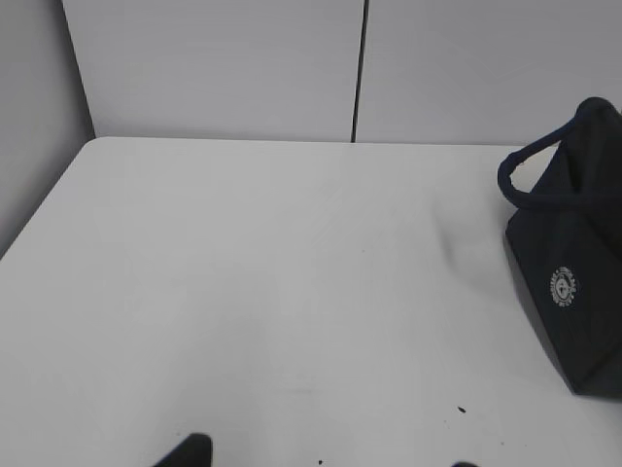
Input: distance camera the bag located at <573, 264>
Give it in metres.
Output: 0.384 m
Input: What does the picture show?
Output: A dark bag with a strap and a round emblem stands at the right side of a mostly empty white table, with pale panels behind it.
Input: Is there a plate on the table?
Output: No, there is no plate on the table.
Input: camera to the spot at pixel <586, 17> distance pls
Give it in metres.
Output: 0.614 m
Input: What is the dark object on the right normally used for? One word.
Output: Carrying
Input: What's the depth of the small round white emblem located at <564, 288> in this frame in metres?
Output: 0.397 m
